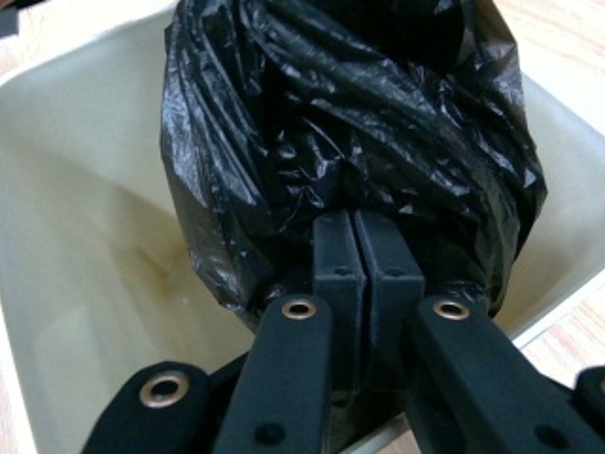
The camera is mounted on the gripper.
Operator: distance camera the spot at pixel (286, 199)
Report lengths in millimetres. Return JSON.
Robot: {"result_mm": 95}
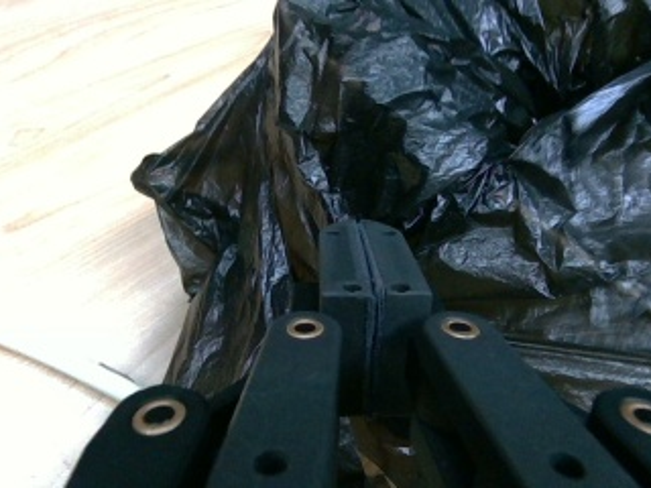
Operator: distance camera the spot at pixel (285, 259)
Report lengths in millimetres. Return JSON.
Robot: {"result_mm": 138}
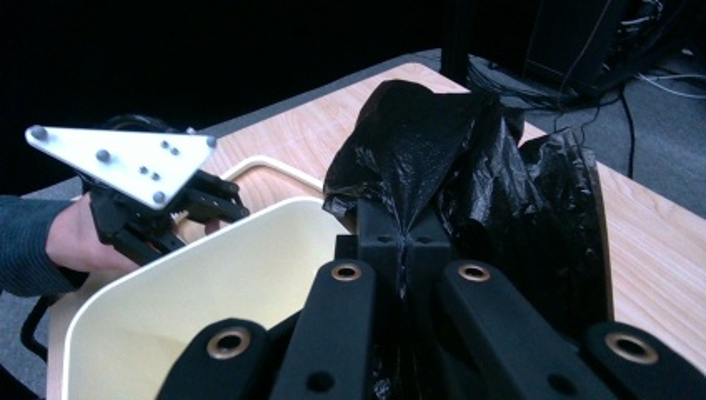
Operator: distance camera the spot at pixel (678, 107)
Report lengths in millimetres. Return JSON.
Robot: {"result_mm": 1433}
